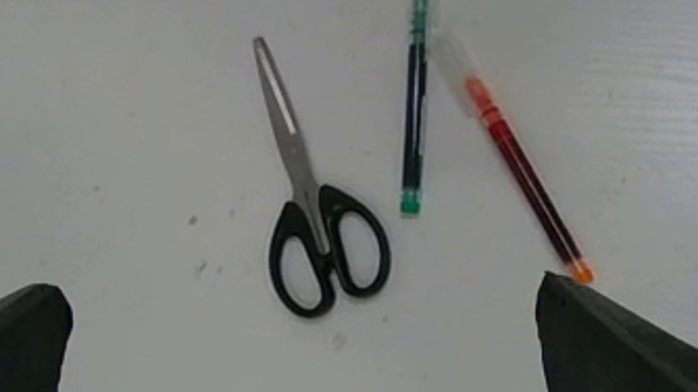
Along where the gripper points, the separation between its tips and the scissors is 18.2 centimetres.
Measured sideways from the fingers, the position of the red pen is 6.8 centimetres to the right.
